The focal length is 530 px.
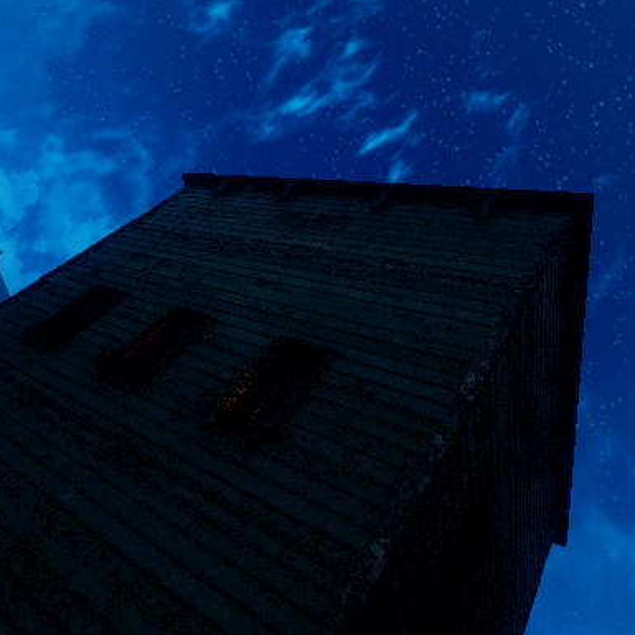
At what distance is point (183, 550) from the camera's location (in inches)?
181

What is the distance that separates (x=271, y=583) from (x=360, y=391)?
2.09m

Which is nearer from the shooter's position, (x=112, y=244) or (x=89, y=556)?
(x=89, y=556)

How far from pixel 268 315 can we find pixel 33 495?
3403mm

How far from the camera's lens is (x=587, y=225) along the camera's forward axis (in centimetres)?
774

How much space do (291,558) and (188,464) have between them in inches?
60.3

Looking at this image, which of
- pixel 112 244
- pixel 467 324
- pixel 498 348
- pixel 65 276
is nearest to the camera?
pixel 498 348

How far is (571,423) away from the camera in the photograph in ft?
33.3

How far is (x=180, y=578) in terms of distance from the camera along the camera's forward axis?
4418 millimetres

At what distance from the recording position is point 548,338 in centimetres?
807

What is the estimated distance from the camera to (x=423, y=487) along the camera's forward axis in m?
4.65

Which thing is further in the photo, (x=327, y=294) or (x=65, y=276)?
(x=65, y=276)

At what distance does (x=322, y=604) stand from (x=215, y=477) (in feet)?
5.27

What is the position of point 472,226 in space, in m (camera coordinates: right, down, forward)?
(2.30, -1.37, 7.95)

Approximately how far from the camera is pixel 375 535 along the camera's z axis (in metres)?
4.38

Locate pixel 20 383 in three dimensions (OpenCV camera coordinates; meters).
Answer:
(-4.03, 0.88, 7.00)

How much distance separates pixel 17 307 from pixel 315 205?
5.58 meters

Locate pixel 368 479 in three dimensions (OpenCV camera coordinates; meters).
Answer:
(0.44, 1.42, 4.84)

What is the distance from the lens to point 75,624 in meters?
4.26

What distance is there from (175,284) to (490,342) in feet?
16.1

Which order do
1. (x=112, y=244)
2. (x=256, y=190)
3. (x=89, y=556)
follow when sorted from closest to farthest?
(x=89, y=556), (x=112, y=244), (x=256, y=190)

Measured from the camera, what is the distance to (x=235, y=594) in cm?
422

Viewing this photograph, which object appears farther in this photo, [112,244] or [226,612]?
[112,244]
